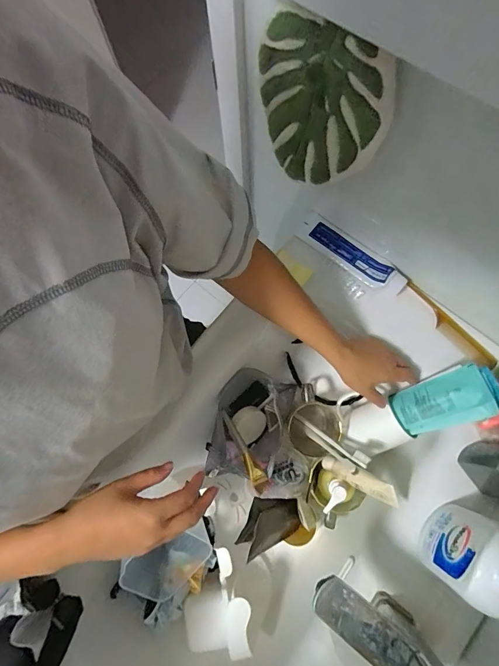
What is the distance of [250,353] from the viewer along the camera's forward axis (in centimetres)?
64.7

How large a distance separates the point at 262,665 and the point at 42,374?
0.541 m

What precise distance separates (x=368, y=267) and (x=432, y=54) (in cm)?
32.3

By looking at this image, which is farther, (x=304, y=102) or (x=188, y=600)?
(x=188, y=600)

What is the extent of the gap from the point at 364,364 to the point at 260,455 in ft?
0.895

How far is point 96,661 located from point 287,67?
76.3 centimetres

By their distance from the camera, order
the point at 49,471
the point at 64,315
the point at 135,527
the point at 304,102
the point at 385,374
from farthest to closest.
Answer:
the point at 385,374, the point at 304,102, the point at 135,527, the point at 49,471, the point at 64,315

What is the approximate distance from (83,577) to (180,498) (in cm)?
32.5

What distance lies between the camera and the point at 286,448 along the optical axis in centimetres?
58.7

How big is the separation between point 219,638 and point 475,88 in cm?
67.9

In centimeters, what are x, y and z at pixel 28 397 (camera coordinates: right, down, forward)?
(-13.3, 3.8, 20.8)

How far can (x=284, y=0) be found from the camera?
310 mm

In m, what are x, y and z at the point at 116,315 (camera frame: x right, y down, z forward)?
(-0.090, -0.012, 0.235)

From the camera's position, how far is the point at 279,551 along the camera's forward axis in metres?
0.581

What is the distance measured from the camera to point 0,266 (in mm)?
176

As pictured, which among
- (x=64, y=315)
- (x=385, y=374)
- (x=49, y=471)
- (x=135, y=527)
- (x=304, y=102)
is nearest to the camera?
(x=64, y=315)

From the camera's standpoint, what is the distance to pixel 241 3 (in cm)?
38.5

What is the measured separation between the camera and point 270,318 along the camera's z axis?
0.449 m

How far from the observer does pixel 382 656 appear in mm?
348

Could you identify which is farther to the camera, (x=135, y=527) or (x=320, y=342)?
(x=320, y=342)

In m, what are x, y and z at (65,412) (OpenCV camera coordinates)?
(-0.124, 0.054, 0.234)

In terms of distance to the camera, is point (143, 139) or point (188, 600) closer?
point (143, 139)

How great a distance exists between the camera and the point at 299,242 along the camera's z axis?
1.891 ft
